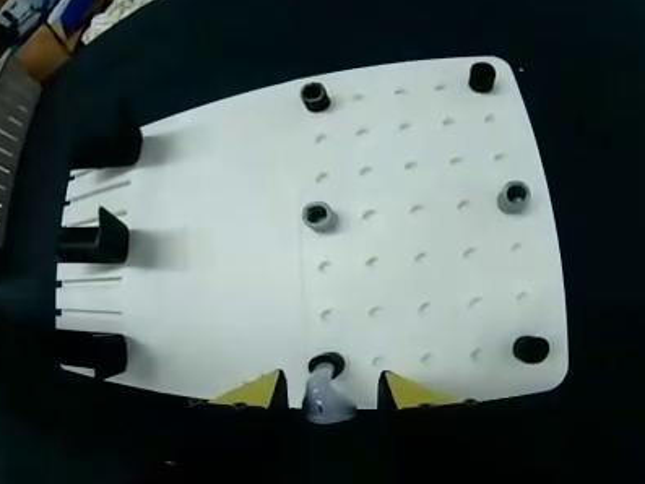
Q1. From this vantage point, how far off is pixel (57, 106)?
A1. About 0.267 meters

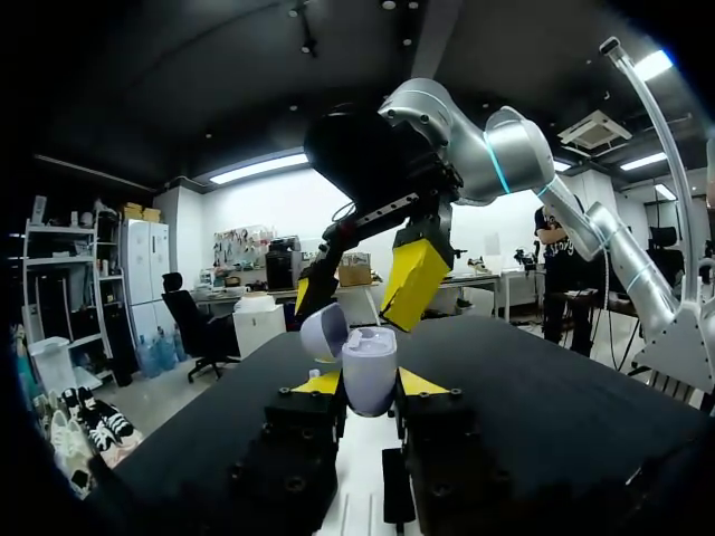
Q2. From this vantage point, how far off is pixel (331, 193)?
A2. About 3.147 meters

